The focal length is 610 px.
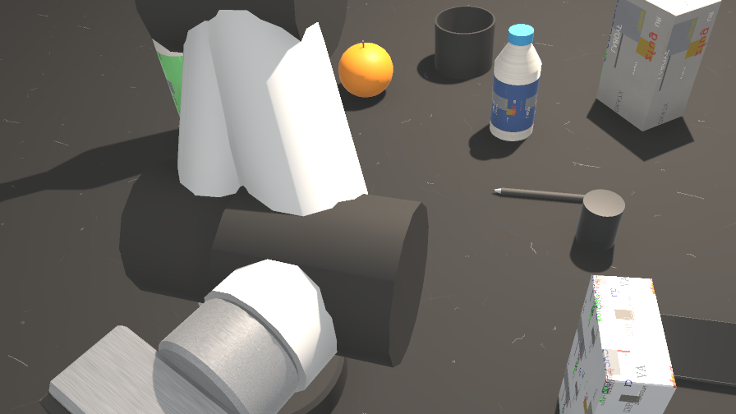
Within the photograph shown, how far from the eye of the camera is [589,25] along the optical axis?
3.363 feet

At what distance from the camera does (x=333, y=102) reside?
0.393m

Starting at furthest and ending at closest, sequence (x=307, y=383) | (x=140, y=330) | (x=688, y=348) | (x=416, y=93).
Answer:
(x=416, y=93) → (x=140, y=330) → (x=688, y=348) → (x=307, y=383)

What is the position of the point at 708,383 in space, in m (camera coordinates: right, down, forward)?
(0.303, 0.157, 0.542)

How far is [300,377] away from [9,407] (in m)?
0.399

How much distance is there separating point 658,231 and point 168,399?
1.870ft

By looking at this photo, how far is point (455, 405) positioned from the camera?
551mm

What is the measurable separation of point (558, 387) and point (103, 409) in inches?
15.75

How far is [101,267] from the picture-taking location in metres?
0.709

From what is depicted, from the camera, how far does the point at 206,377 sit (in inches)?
12.23

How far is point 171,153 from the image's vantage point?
85.8 centimetres

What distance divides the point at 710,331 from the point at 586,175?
0.246m

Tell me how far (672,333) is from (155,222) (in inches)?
18.78

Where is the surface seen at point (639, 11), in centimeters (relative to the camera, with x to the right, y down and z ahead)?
(33.2, -24.0, 74.5)

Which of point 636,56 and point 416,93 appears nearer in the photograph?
point 636,56

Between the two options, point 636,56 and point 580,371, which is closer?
point 580,371

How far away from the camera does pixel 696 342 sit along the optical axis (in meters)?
0.570

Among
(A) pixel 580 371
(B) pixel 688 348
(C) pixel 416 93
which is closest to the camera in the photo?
(A) pixel 580 371

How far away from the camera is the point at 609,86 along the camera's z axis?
841 millimetres

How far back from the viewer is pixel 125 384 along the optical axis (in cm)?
32.0

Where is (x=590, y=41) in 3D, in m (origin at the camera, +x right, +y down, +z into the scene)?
(0.361, -0.269, 0.989)

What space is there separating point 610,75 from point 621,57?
3.4 centimetres
